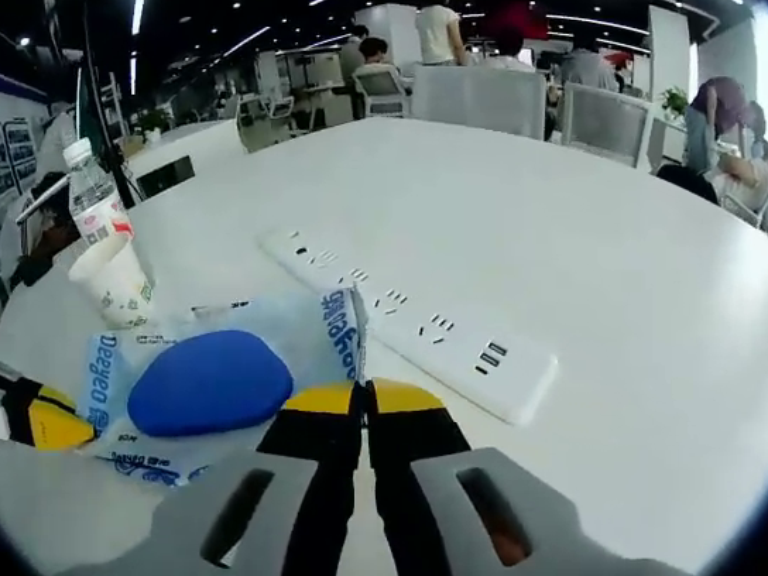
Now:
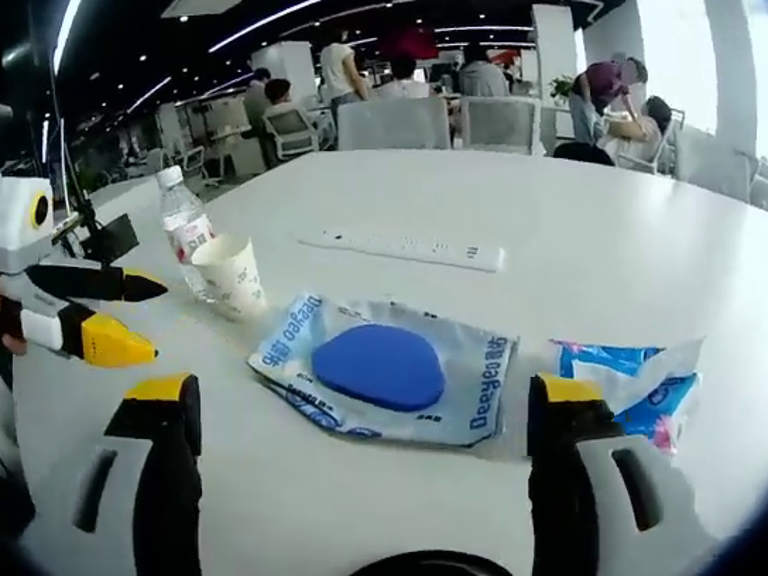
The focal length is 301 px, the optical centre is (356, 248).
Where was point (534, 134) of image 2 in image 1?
[642, 145]
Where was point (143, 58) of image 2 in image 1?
[236, 6]
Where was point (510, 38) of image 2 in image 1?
[624, 40]
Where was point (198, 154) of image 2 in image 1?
[288, 104]
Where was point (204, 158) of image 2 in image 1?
[292, 109]
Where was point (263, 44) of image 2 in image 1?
[367, 4]
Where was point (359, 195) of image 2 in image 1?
[385, 182]
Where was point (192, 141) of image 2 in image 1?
[289, 91]
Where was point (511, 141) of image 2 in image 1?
[615, 148]
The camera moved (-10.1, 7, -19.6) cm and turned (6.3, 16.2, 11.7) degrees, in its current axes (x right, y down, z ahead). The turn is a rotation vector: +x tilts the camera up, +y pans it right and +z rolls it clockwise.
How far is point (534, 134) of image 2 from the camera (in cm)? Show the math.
Same point in image 1: (642, 145)
Lens distortion: too large to triangulate
Depth ≈ 136.4 cm
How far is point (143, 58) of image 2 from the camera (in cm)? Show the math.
Same point in image 1: (236, 6)
Lens distortion: too large to triangulate
Depth ≈ 327.1 cm
